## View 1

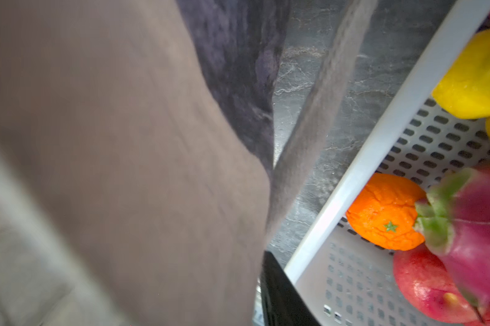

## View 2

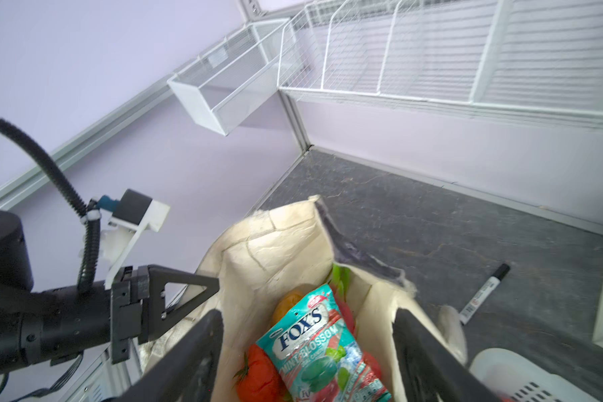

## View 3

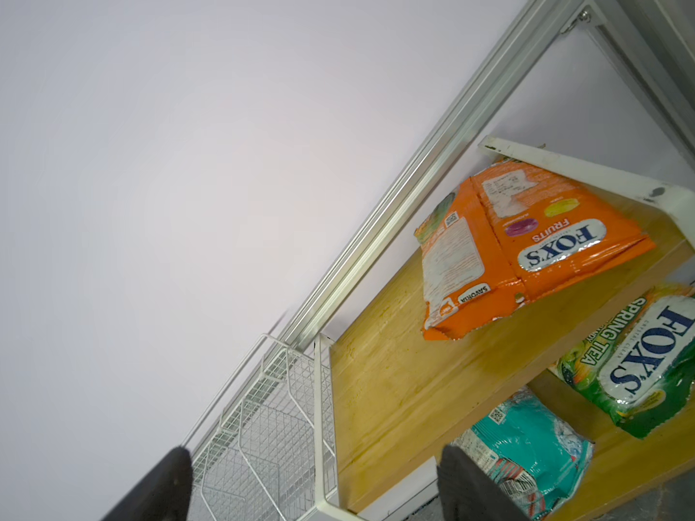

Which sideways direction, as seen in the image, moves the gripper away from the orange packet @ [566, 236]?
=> Left
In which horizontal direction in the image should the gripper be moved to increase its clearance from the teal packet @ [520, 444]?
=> Left
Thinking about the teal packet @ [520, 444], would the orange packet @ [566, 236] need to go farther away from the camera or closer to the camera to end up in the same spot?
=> Farther
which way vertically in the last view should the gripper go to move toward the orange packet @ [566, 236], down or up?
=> Up
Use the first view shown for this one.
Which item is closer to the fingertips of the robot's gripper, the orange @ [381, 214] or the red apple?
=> The orange
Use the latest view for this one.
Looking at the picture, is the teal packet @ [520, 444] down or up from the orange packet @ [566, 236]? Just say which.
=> Down
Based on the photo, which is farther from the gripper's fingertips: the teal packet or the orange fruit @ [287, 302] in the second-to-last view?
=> The orange fruit
